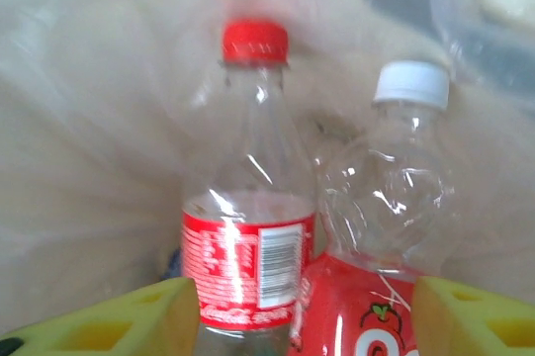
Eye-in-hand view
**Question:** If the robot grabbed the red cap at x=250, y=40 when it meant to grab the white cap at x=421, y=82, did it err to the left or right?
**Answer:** left

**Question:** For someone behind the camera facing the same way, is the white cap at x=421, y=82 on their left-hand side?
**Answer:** no

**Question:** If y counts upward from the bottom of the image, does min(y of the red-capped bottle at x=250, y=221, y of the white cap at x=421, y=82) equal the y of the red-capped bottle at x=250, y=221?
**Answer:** yes

